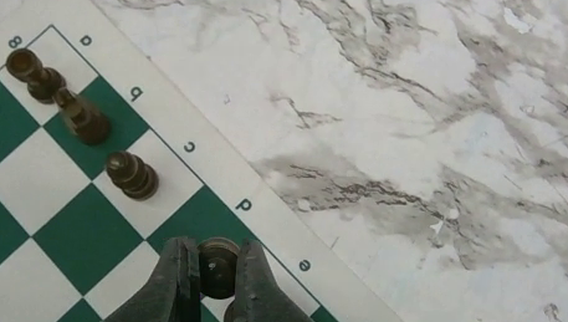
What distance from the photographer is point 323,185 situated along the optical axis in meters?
0.247

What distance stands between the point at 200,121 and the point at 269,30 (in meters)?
0.056

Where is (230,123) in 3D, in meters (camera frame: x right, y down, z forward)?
(-0.025, -0.017, 0.252)

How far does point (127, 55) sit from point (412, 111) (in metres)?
0.137

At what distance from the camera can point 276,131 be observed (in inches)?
9.93

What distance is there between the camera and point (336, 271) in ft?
0.779

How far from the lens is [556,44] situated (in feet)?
0.878

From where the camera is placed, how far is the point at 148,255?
0.235m

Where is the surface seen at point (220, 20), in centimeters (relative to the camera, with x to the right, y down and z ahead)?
(-3.1, -6.8, 26.4)

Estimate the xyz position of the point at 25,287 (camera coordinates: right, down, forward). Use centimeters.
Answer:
(-11.6, 5.7, 23.0)

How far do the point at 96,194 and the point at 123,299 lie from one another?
0.161 feet

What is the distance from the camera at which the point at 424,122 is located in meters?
0.256

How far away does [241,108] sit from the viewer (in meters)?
0.254

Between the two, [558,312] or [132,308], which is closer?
[132,308]

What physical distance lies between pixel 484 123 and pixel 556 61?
47 millimetres

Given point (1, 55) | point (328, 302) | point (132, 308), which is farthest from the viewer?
point (1, 55)

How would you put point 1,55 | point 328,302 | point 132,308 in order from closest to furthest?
point 132,308
point 328,302
point 1,55

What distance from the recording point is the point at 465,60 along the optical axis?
264 mm

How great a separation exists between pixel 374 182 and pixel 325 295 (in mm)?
56

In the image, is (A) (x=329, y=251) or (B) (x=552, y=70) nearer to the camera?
(A) (x=329, y=251)

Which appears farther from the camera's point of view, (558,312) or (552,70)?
(552,70)

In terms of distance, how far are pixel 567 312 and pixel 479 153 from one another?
3.06 inches

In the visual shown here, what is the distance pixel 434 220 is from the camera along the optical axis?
246 mm
